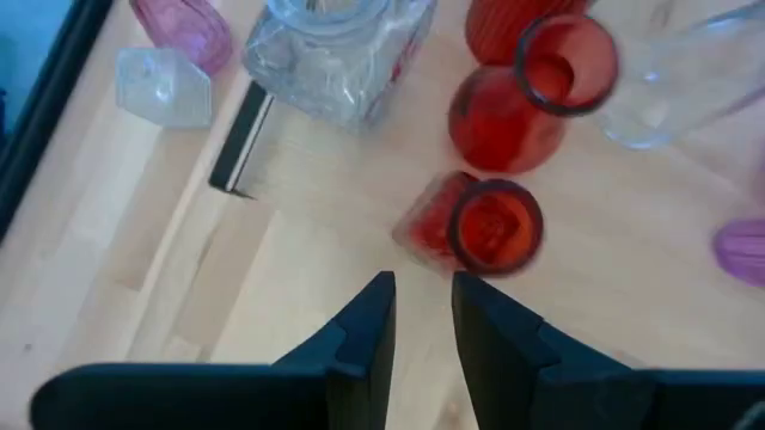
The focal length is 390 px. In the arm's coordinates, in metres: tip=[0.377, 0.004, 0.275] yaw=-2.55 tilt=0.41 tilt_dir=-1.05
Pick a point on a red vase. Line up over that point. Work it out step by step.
Red vase: pixel (485, 227)
Where the gripper would land: (388, 255)
Error right in the picture ≈ 0.028 m
Error up in the picture ≈ 0.018 m
Picture right, in the arm's axes = (cos(yaw), sin(yaw)) = (cos(-2.55), sin(-2.55)) = (-0.830, -0.558)
Picture up, in the arm's axes = (-sin(yaw), cos(yaw)) = (0.558, -0.830)
Move = error right × picture right + error up × picture up = 0.028 × (-0.830, -0.558) + 0.018 × (0.558, -0.830) = (-0.013, -0.031) m
New position = tip + move = (0.377, 0.004) + (-0.013, -0.031) = (0.364, -0.027) m
Length of the move = √((-0.013)² + (-0.031)²) = 0.034 m
Lined up to begin with (within 0.02 m)? 0.034 ≥ 0.02, so no
